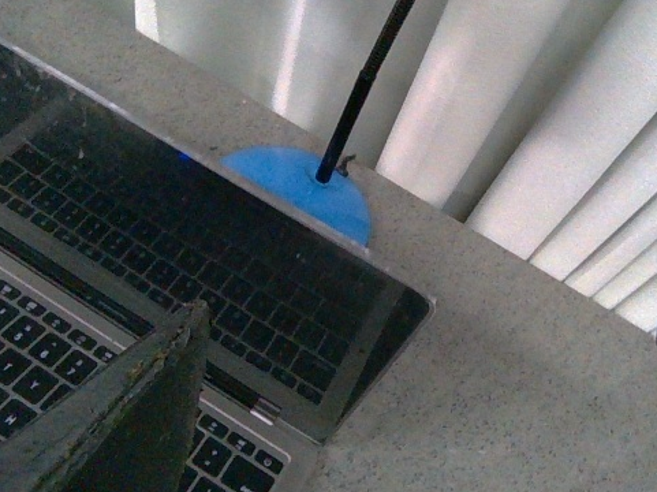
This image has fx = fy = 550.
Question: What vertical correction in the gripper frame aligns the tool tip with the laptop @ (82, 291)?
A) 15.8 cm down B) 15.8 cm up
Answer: A

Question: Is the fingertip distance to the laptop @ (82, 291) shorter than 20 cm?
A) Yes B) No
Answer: B

